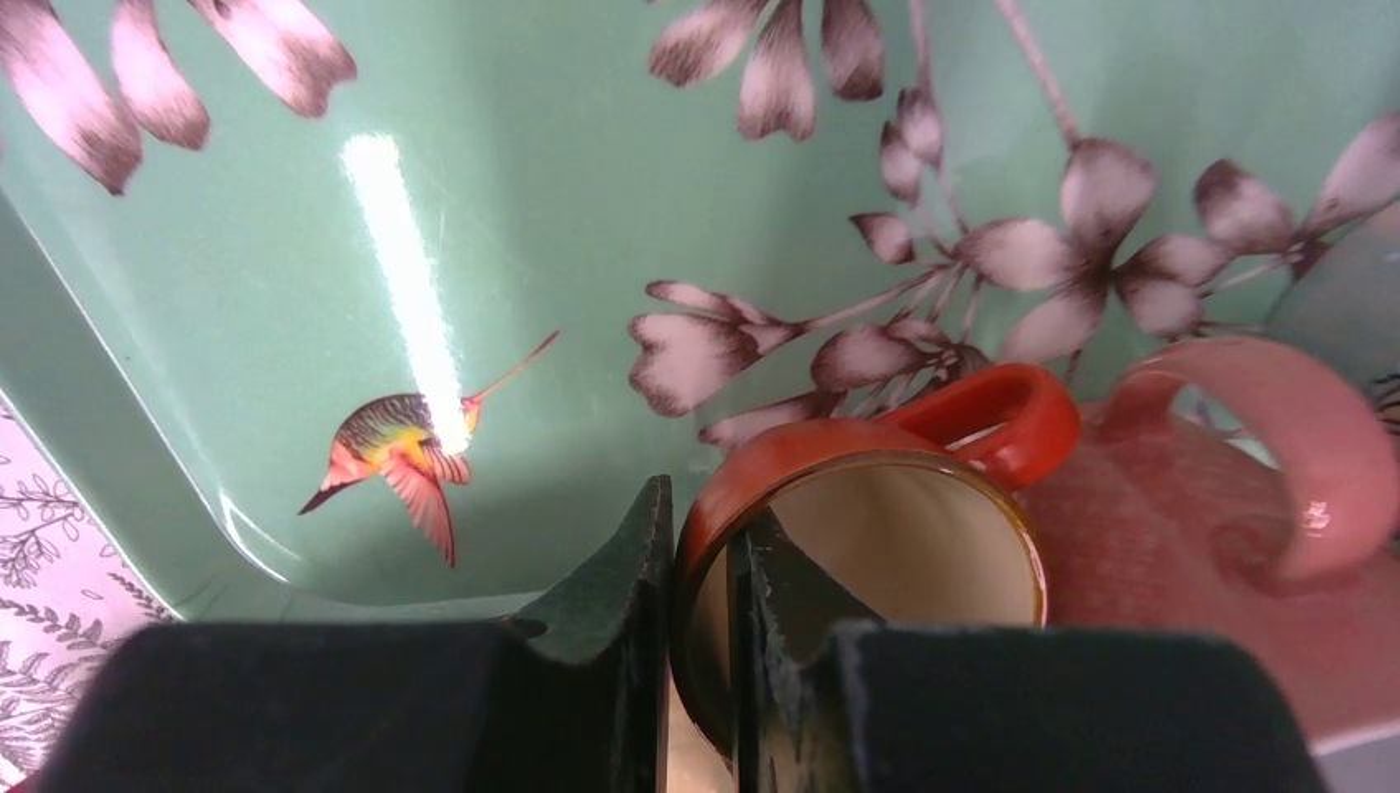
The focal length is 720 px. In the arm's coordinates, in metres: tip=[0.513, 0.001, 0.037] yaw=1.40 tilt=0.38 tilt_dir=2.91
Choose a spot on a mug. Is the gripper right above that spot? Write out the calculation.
Mug: pixel (892, 504)
Where the gripper would land: (703, 492)
Gap right in the image ≈ 0.039 m
Gap up in the image ≈ 0.000 m
Image right, in the arm's axes = (cos(yaw), sin(yaw)) = (cos(1.40), sin(1.40)) = (0.170, 0.985)
Image up, in the arm's axes = (-sin(yaw), cos(yaw)) = (-0.985, 0.170)
Move = gap right × image right + gap up × image up = 0.039 × (0.170, 0.985) + 0.000 × (-0.985, 0.170) = (0.007, 0.038) m
Goal = tip + move = (0.513, 0.001) + (0.007, 0.038) = (0.520, 0.039) m
Length of the move = √(0.007² + 0.038²) = 0.039 m
Lined up (within 0.02 m)? 0.039 ≥ 0.02, so no
